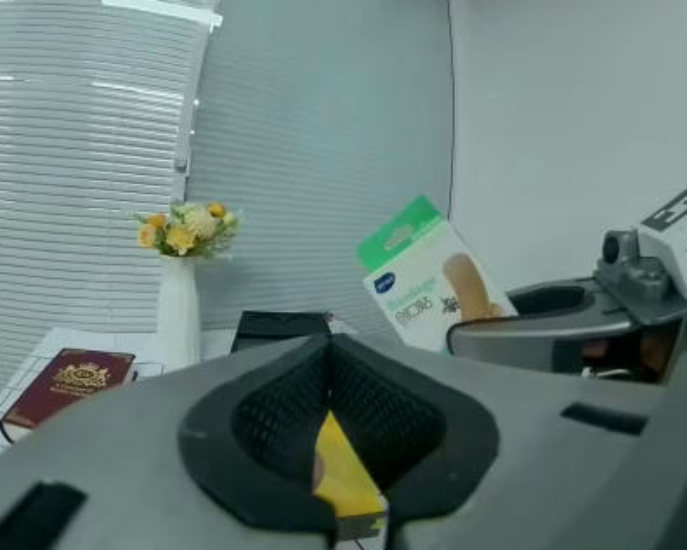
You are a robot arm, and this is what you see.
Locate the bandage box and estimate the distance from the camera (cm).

(422, 275), 16.3 cm

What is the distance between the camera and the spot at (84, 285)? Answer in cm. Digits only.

48.5

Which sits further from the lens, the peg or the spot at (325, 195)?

Not found.

